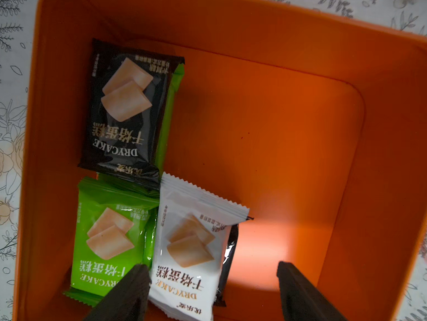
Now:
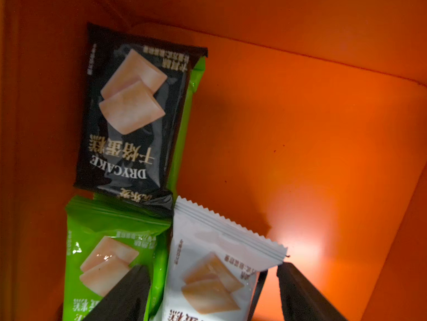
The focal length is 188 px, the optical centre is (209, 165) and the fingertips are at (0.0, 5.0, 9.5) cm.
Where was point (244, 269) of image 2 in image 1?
[215, 223]
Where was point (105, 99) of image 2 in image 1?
[105, 95]
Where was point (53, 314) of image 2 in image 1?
[62, 276]
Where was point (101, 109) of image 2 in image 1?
[102, 102]
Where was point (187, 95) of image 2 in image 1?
[169, 93]
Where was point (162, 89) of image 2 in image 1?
[149, 87]
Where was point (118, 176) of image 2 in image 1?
[115, 154]
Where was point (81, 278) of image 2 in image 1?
[87, 242]
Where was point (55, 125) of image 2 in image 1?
[67, 115]
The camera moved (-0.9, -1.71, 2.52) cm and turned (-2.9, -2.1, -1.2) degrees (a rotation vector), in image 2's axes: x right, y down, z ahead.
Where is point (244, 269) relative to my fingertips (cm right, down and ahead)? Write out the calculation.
Same point in image 1: (215, 223)
Lens distortion: small
With the camera's turn undone = (215, 223) rotated by (2.9, 2.1, 1.2) degrees = (221, 213)
Shift in y = 213 − 269 = -56 px
Pixels from centre = 213 − 165 = 48 px
Depth = (focal length × move down − pixels from centre × move ahead) ÷ shift = (188 × (-1.71) − 48 × 2.52) ÷ (-56) = (-321.48 − 120.96) ÷ (-56) = -442.44 ÷ (-56) = 7.9 cm
Right of the camera ≈ 1.5 cm
Down from the camera ≈ 4.1 cm
Offset = (right, down, depth) − fingertips = (1.5, 4.1, 7.9) − (0.0, 5.0, 9.5) = (1.5, -0.9, -1.6) cm
Would the fingertips close on that exact spot? maybe
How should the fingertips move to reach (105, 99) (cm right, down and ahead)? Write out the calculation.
Same point in image 1: (105, 95)
Lens distortion: small, but non-square pixels can throw off triangulation
Estimated depth ≈ 8.2 cm
Right of the camera ≈ -4.6 cm
Down from the camera ≈ -2.7 cm
Offset = (right, down, depth) − fingertips = (-4.6, -2.7, 8.2) − (0.0, 5.0, 9.5) = (-4.6, -7.7, -1.3) cm
Would the fingertips close on that exact spot? no
